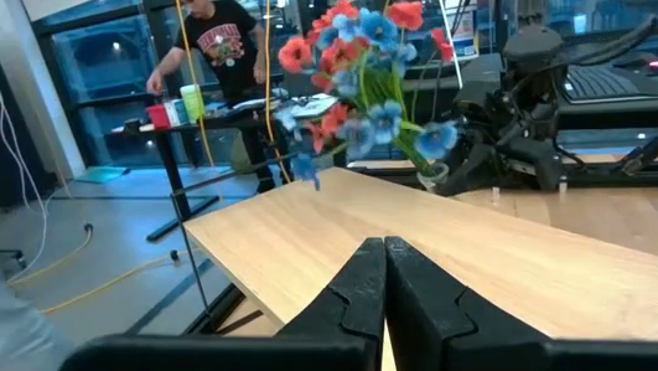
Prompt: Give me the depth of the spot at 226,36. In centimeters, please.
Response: 251.4

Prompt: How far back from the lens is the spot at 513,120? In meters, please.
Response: 0.483

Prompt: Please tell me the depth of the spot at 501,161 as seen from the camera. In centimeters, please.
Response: 48.1

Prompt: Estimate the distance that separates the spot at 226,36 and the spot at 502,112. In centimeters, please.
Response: 235.7

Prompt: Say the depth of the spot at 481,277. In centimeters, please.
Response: 25.0

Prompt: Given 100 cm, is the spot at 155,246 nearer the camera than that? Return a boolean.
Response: False

